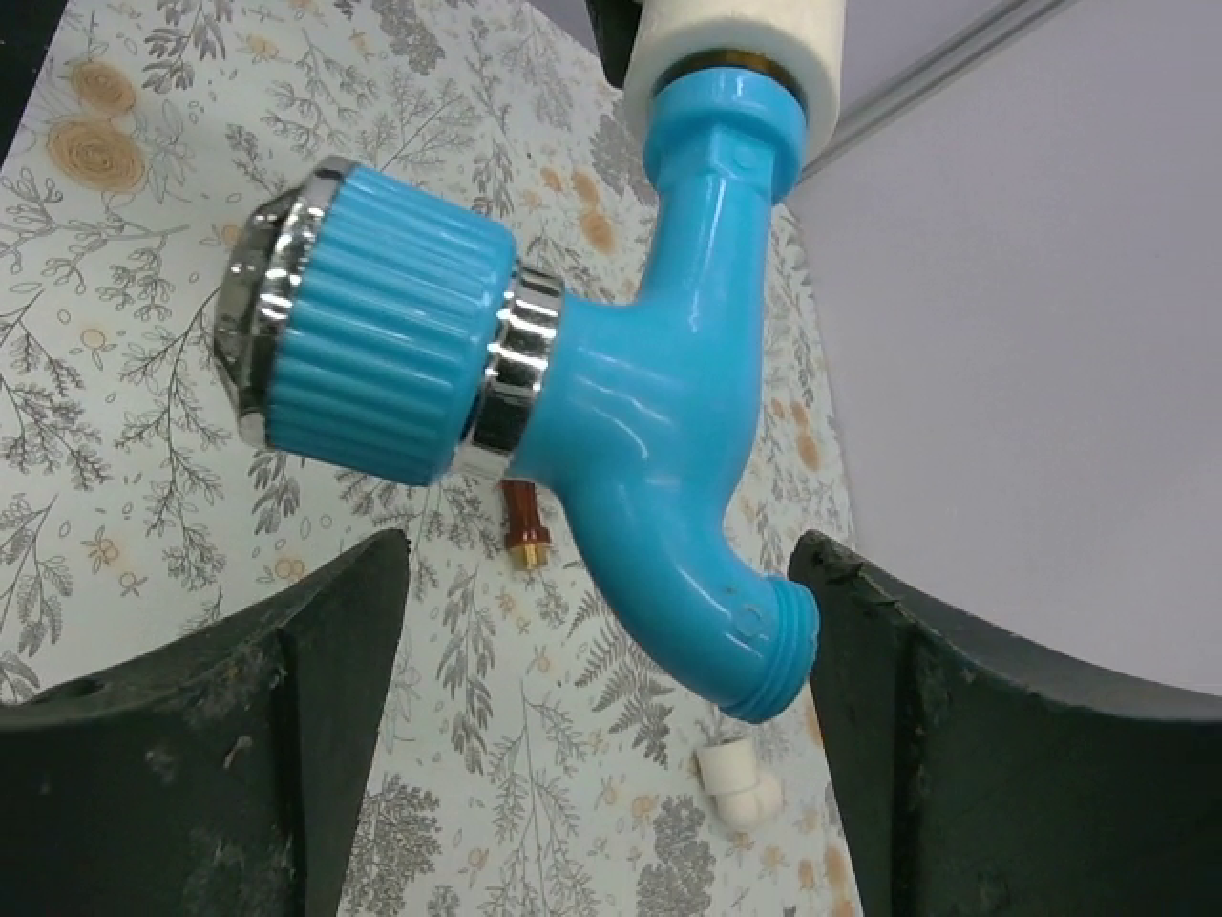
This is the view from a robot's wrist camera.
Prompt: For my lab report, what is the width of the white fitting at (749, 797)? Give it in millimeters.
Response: About 36 mm.

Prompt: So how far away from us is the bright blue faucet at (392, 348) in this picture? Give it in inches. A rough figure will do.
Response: About 3 in.

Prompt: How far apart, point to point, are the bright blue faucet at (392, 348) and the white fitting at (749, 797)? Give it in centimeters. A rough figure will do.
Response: About 46 cm.

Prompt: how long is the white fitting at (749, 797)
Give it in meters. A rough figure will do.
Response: About 0.06 m.

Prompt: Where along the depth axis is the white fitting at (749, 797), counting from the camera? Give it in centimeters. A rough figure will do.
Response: About 47 cm.

